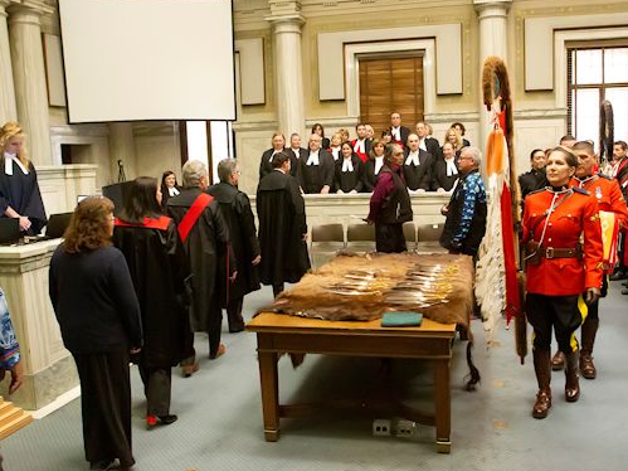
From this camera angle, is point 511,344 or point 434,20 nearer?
point 511,344

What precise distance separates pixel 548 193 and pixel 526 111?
780 cm

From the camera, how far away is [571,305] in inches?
141

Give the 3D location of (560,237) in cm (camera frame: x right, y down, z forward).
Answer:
(152, 1, 355)

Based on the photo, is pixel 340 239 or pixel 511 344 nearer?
pixel 511 344

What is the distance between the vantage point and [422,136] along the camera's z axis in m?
9.53

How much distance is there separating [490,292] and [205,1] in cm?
1001

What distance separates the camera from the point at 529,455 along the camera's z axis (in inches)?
125

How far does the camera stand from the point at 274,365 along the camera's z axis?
3.55m

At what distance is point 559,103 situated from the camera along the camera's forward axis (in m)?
10.6

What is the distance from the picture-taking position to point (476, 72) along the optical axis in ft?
35.4

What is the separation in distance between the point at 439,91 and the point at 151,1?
18.1 feet

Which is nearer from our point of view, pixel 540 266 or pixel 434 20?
pixel 540 266

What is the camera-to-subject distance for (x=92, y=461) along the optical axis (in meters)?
3.28

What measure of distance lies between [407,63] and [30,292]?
887 centimetres

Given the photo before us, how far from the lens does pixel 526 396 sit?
396 centimetres

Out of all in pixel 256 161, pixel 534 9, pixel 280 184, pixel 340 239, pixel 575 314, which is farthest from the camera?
pixel 256 161

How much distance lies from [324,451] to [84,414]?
50.8 inches

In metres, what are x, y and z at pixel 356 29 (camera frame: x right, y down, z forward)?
(0.85, -3.96, 11.40)

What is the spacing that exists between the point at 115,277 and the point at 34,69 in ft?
28.5

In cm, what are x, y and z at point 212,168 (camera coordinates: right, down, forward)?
(-215, -145, 1304)

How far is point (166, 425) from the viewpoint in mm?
3885

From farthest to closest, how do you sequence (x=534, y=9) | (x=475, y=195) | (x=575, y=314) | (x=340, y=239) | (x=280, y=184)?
(x=534, y=9) → (x=340, y=239) → (x=280, y=184) → (x=475, y=195) → (x=575, y=314)
